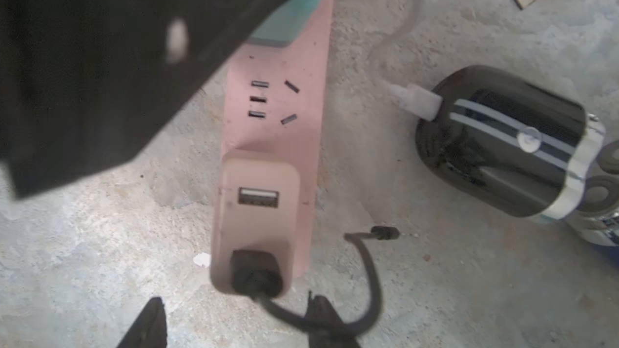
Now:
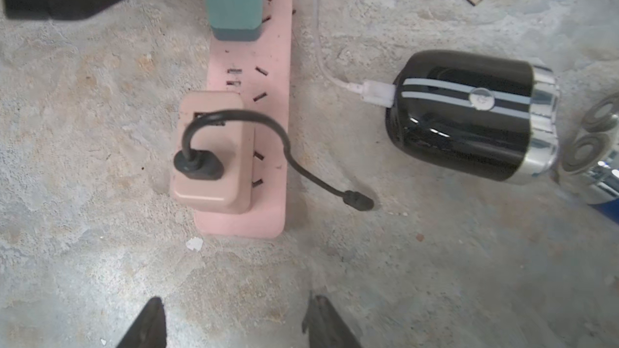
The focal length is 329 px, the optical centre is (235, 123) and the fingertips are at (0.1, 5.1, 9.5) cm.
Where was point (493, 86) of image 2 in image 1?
[543, 126]
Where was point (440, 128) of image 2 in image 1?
[480, 162]
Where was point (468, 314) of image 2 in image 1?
[457, 325]
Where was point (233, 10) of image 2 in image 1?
[271, 23]
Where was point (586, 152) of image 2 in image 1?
[599, 194]
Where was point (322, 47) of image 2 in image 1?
[352, 44]
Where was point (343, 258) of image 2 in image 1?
[352, 276]
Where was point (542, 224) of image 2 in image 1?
[536, 247]
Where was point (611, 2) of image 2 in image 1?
out of view
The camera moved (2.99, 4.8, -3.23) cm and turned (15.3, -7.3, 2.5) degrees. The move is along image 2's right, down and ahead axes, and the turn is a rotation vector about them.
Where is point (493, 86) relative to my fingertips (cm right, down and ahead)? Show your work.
In image 1: (543, 126)
Lens distortion: small
With the camera's turn undone = (543, 126) rotated by (-15.3, 7.3, -2.5) degrees = (649, 206)
Disparity in x = 649 - 493 = 156 px
Pixels from centre = 649 - 235 = 414 px
Depth = (focal length * move right - pixels from centre * move ahead) / disparity = (329 * 2.99 - 414 * (-3.23)) / 156 = (983.71 - (-1337.22)) / 156 = 2320.93 / 156 = 14.9 cm
Right of the camera = (x - centre x) * depth / focal length = (493 - 235) * 14.9 / 329 = 11.7 cm
Down from the camera = (y - centre y) * depth / focal length = (86 - 123) * 14.9 / 329 = -1.7 cm
From the fingertips = (right, down, depth) - fingertips = (11.7, -1.7, 14.9) - (0.1, 5.1, 9.5) = (11.6, -6.8, 5.4) cm
Between the fingers? no
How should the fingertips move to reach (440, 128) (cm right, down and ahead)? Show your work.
In image 1: (480, 162)
Lens distortion: small
With the camera's turn undone = (480, 162) rotated by (-15.3, 7.3, -2.5) degrees = (578, 253)
Disparity in x = 578 - 440 = 138 px
Pixels from centre = 578 - 235 = 343 px
Depth = (focal length * move right - pixels from centre * move ahead) / disparity = (329 * 2.99 - 343 * (-3.23)) / 138 = (983.71 - (-1107.89)) / 138 = 2091.6 / 138 = 15.2 cm
Right of the camera = (x - centre x) * depth / focal length = (440 - 235) * 15.2 / 329 = 9.5 cm
Down from the camera = (y - centre y) * depth / focal length = (128 - 123) * 15.2 / 329 = 0.2 cm
From the fingertips = (right, down, depth) - fingertips = (9.5, 0.2, 15.2) - (0.1, 5.1, 9.5) = (9.4, -4.9, 5.7) cm
Between the fingers? no
